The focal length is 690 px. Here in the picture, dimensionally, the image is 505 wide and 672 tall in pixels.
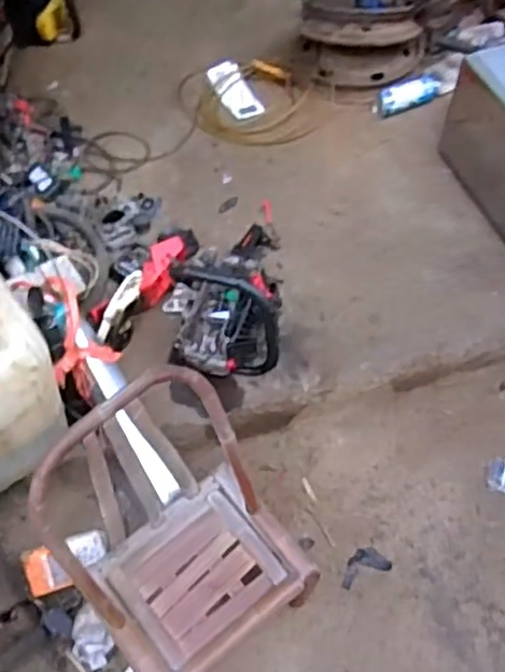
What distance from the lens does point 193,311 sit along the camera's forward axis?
4.764 ft

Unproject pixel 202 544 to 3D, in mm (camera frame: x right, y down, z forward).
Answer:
(-91, 382, 1231)

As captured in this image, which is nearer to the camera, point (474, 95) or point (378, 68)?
point (474, 95)

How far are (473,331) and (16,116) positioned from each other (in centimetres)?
135.1

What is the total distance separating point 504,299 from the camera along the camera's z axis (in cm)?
162.1

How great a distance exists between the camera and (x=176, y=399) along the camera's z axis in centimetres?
143.9

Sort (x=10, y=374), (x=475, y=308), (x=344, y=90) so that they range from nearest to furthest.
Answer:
(x=10, y=374) < (x=475, y=308) < (x=344, y=90)

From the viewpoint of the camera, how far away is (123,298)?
143.0cm

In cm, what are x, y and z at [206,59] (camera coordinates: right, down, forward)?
(-14.3, -81.7, 211.0)

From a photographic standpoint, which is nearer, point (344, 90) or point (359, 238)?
point (359, 238)

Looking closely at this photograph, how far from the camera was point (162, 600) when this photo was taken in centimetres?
116.9

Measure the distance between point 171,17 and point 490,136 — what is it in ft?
3.60

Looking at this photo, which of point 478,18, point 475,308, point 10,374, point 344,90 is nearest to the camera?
point 10,374

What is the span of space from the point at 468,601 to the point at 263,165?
117.3cm

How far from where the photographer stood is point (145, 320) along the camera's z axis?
1.56 meters

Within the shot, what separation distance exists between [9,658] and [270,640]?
1.701 ft

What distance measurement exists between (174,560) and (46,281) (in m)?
0.60

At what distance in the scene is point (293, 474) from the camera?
59.00 inches

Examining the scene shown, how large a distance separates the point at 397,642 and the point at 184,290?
859 mm

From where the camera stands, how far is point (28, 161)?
183.1 cm

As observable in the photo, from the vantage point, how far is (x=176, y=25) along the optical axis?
7.260ft

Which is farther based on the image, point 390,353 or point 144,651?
point 390,353

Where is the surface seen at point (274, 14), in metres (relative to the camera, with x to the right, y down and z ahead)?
(0.060, -0.998, 2.244)
